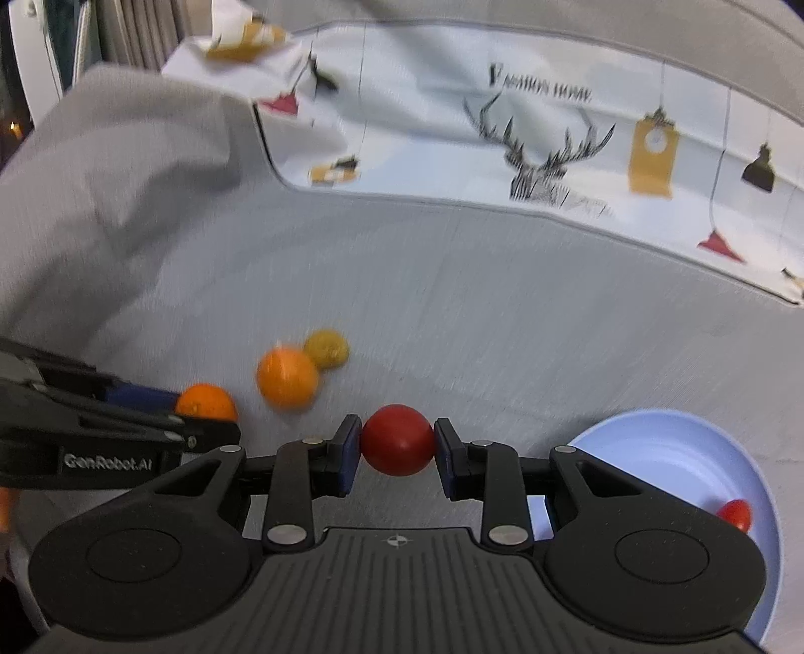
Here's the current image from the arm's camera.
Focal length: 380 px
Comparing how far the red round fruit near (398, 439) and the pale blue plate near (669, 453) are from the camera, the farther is the pale blue plate.
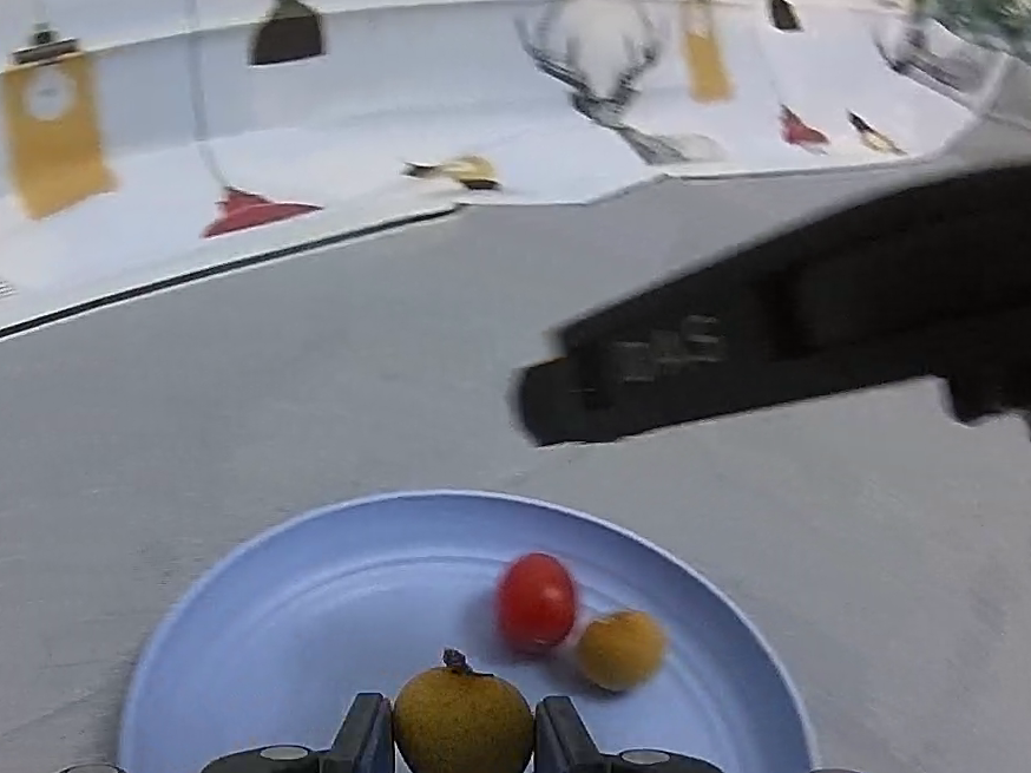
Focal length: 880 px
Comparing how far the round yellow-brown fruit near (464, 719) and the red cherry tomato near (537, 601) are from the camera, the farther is the red cherry tomato.
